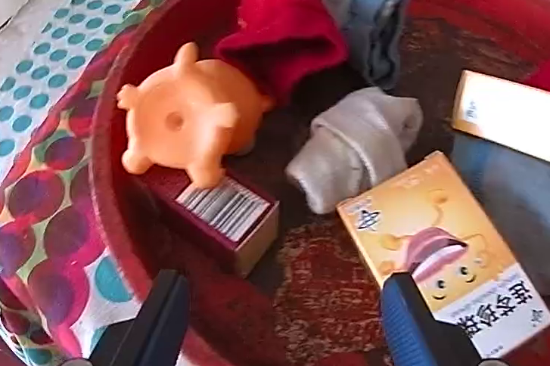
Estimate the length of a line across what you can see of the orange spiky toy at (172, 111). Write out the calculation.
Actual size: about 4.6 cm
Edge pixels: (139, 84), (226, 155)
Size in the image = sqrt((226 - 139)^2 + (155 - 84)^2) = 112 px
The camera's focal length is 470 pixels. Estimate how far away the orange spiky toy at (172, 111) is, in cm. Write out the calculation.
Depth = focal length * actual size / size in the image = 470 * 4.6 / 112 = 19.3 cm
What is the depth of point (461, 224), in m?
0.173
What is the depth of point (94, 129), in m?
0.203
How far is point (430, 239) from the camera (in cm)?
17.4
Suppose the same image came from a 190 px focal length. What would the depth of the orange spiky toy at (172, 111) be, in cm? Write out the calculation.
Depth = focal length * actual size / size in the image = 190 * 4.6 / 112 = 7.8 cm
